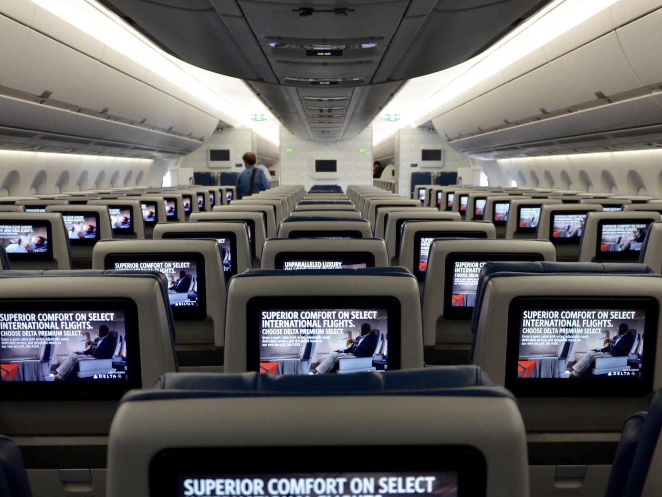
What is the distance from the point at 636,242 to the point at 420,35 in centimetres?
330

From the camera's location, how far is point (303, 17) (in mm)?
7006

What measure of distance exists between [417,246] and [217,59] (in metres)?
5.82

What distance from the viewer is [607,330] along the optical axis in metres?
2.73

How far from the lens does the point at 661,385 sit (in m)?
2.79

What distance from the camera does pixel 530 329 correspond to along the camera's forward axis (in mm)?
2717

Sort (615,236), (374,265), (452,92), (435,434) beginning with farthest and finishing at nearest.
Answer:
(452,92)
(615,236)
(374,265)
(435,434)

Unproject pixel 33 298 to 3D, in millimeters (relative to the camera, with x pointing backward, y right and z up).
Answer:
(-2625, -1090, -186)

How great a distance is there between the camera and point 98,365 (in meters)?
2.71

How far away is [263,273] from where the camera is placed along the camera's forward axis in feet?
8.77

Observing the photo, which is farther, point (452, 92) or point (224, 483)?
point (452, 92)

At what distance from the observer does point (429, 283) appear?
421 cm

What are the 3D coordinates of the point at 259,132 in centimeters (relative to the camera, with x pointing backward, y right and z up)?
(-4140, -409, 666)

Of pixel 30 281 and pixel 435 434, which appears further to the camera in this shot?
pixel 30 281

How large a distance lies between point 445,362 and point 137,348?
7.10 feet

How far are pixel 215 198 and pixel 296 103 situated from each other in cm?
394

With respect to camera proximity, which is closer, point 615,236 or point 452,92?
point 615,236

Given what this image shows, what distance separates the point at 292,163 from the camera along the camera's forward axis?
3487 cm

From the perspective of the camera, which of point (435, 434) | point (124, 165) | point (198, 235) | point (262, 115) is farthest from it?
point (262, 115)

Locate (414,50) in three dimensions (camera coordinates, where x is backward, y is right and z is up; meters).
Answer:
(-9.18, 1.07, 2.52)

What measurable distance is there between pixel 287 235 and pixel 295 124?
2118 cm

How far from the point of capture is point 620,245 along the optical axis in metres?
6.79

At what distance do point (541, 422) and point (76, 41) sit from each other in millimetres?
11243
